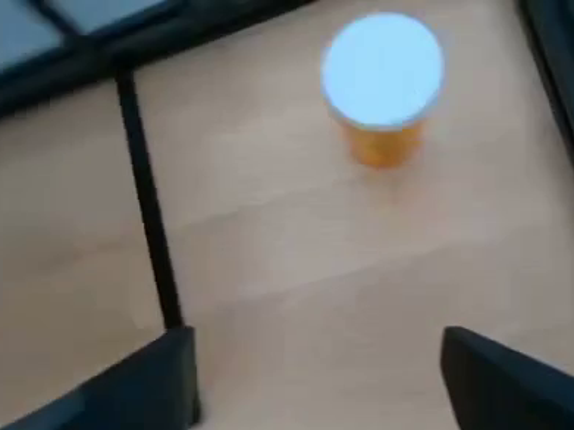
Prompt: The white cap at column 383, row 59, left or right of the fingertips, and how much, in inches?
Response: Right: 1.1 in

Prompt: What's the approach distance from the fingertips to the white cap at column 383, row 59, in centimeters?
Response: 10.0 cm

